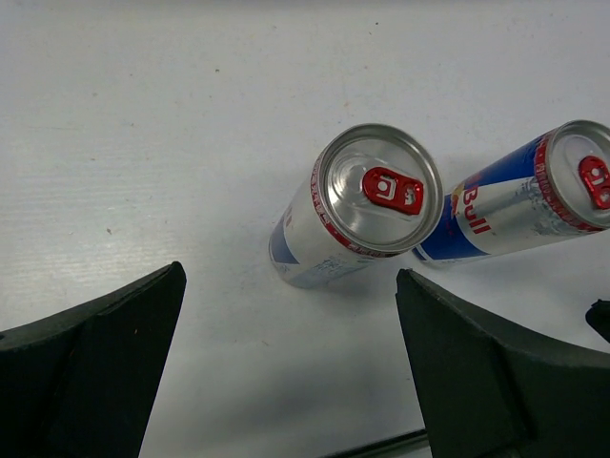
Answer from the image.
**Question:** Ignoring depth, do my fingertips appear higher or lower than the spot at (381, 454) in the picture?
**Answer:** The fingertips are higher in the picture.

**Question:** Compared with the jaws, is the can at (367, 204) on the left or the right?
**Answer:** Hmm, right.

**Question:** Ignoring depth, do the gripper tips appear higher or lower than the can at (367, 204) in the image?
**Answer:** The gripper tips are lower in the image.

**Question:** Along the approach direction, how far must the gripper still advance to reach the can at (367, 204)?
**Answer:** About 1.2 centimeters along the axis.

